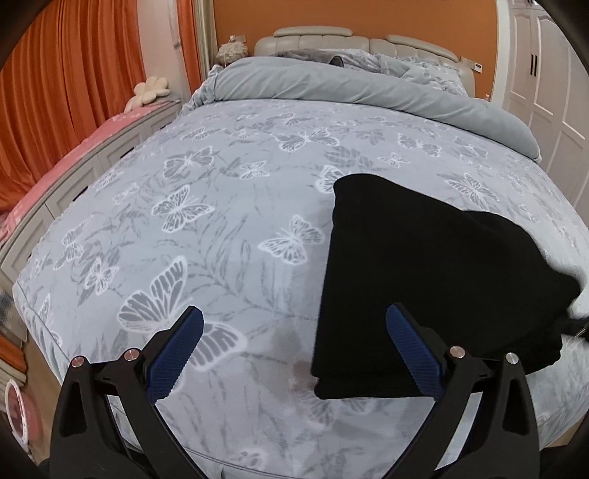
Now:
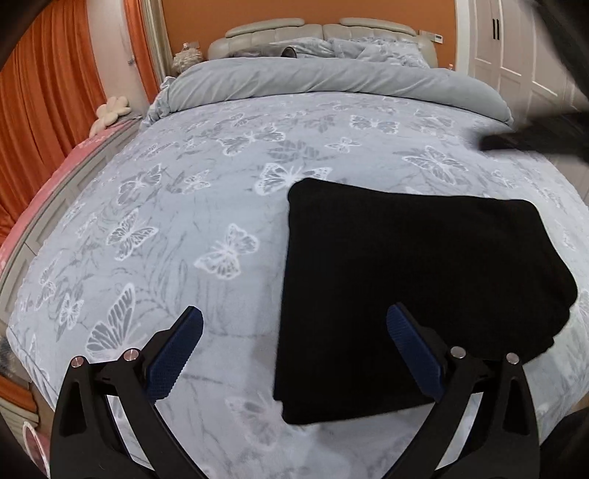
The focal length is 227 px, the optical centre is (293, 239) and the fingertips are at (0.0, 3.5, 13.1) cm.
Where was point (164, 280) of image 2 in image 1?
[223, 258]
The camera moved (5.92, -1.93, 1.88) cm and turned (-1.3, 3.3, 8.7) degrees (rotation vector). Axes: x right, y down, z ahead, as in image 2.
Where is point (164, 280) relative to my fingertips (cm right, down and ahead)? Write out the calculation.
Same point in image 1: (223, 258)
Lens distortion: too large to triangulate
Depth by eye ≈ 23.2 cm
Right of the camera ≈ -15.1 cm
Down from the camera ≈ 4.8 cm
Offset = (right, down, depth) - fingertips = (-15.1, 4.8, 23.2) - (0.0, 3.5, 13.1) = (-15.1, 1.3, 10.1) cm
Between the fingers? no
